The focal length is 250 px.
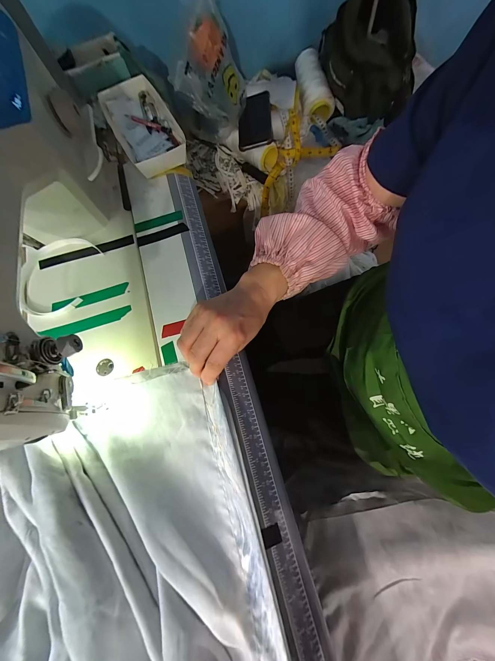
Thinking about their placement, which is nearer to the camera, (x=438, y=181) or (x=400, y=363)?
(x=438, y=181)

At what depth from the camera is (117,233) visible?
1.293ft

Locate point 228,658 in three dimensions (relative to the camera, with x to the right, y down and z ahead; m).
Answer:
(-0.017, 0.291, 0.222)

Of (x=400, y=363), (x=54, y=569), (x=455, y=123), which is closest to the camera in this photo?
(x=455, y=123)

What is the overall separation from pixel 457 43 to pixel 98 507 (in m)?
1.258

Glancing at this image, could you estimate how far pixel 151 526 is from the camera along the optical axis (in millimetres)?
240

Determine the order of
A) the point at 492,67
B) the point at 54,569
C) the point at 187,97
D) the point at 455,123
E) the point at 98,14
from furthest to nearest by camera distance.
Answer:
the point at 98,14 → the point at 187,97 → the point at 54,569 → the point at 455,123 → the point at 492,67

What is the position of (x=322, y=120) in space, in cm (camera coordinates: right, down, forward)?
(19.5, -54.3, 64.6)

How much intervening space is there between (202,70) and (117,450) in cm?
67.3

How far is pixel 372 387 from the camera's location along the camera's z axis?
36.6cm

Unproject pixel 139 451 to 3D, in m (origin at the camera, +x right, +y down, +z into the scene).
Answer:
(-0.122, 0.136, 0.281)

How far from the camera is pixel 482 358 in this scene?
0.610 feet

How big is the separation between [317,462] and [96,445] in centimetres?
49.7

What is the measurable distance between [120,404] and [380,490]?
20.77 inches

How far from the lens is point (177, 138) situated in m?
0.410

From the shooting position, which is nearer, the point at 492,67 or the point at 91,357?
the point at 492,67

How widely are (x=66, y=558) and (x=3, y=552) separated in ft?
0.331

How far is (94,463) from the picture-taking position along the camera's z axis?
26.9cm

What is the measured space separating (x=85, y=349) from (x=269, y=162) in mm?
575

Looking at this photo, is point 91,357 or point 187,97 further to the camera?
point 187,97

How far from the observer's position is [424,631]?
0.425m

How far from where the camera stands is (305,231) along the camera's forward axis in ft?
0.999

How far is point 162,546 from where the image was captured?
233 mm
